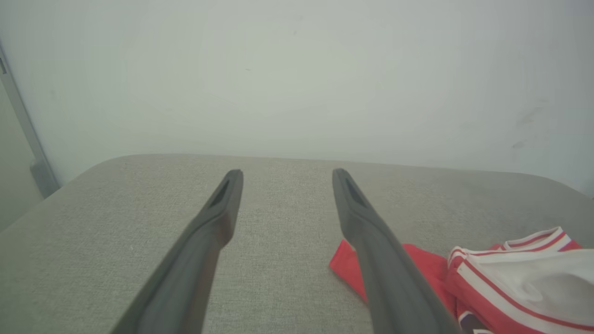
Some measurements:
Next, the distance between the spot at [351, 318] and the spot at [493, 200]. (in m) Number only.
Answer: 0.368
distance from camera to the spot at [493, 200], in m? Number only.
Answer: 0.397
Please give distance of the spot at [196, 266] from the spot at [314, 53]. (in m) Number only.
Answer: 0.565
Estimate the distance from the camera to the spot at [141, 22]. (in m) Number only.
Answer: 0.498
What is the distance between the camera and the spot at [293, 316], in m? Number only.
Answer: 0.207
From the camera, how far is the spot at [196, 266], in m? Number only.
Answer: 0.062
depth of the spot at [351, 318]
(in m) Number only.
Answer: 0.209
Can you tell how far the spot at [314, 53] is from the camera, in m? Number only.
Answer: 0.544
